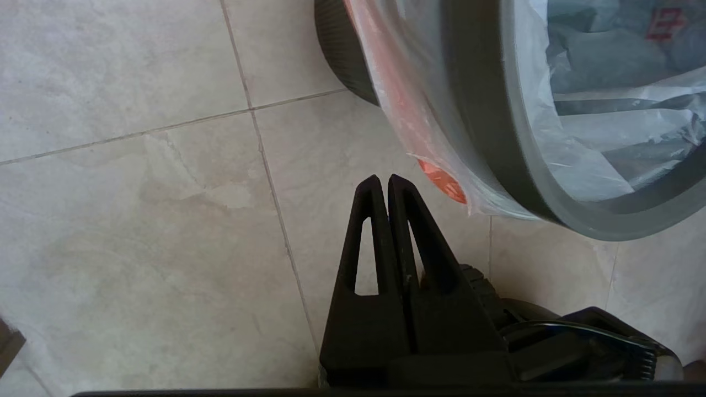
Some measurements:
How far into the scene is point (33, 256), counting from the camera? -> 35.4 cm.
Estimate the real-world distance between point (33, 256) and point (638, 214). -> 49.2 cm.
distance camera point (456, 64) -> 11.9 cm.
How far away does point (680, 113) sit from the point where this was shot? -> 20.2 cm.
